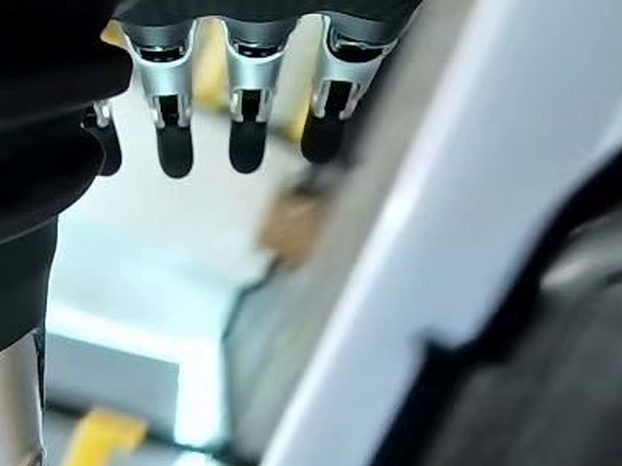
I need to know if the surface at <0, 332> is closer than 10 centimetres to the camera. yep
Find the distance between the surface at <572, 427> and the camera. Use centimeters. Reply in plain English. Roughly 21.5 centimetres.
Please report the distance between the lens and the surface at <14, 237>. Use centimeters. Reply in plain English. I'd estimate 5.9 centimetres.
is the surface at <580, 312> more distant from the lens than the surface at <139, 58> yep
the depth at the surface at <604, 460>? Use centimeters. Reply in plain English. 20.1 centimetres.
